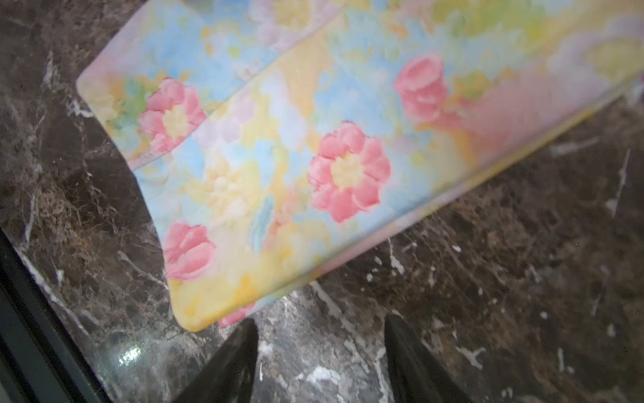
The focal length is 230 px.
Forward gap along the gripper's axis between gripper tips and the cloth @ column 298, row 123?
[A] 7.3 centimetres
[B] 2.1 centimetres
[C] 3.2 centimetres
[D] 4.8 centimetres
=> A
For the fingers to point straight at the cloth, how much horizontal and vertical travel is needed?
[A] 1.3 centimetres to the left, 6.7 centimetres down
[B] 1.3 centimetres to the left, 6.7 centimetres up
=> B
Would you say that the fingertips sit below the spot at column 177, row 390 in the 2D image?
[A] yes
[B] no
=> B
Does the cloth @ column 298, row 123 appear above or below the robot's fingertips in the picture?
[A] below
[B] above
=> B
